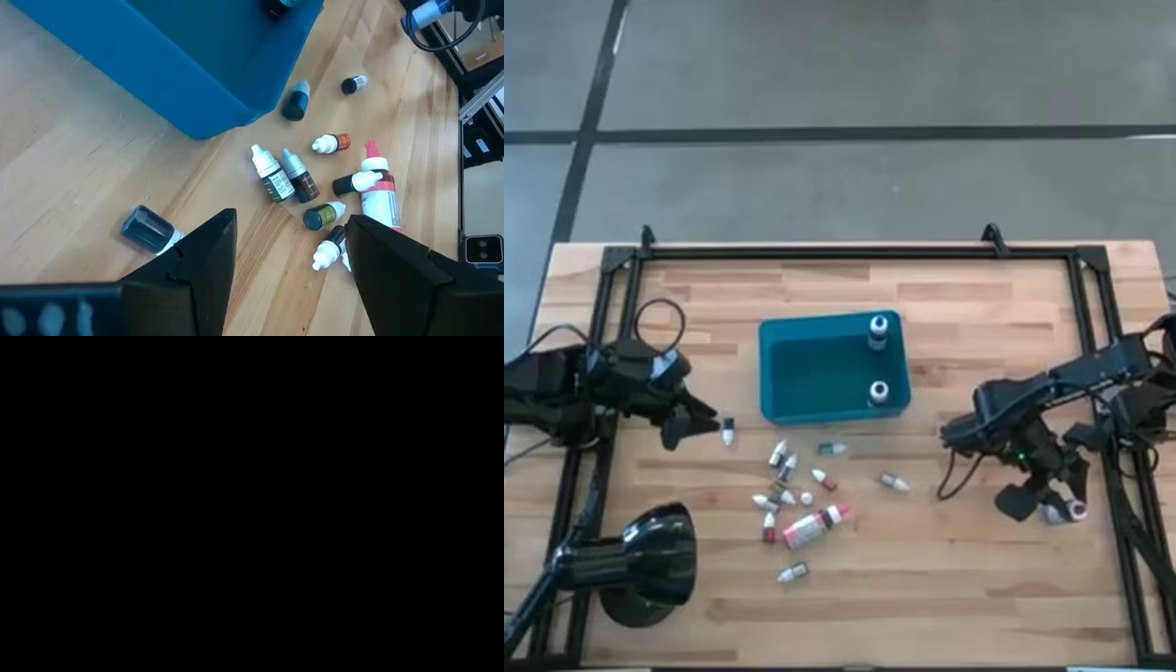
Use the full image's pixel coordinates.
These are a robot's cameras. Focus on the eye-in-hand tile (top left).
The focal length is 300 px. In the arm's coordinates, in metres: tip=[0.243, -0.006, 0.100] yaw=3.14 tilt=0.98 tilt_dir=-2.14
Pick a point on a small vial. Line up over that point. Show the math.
Small vial: pixel (149, 228)
Where the gripper would land: (171, 260)
Error right in the picture ≈ -0.022 m
Error up in the picture ≈ 0.013 m
Picture right, in the arm's axes = (cos(yaw), sin(yaw)) = (cos(3.14), sin(3.14)) = (-1.000, 0.002)
Picture up, in the arm's axes = (-sin(yaw), cos(yaw)) = (-0.002, -1.000)
Move = error right * picture right + error up * picture up = -0.022 * (-1.000, 0.002) + 0.013 * (-0.002, -1.000) = (0.022, -0.013) m
Goal = tip + move = (0.243, -0.006) + (0.022, -0.013) = (0.265, -0.019) m
Length of the move = sqrt(0.022^2 + (-0.013)^2) = 0.026 m
Lined up before the move (within 0.02 m)? 0.026 >= 0.02, so no
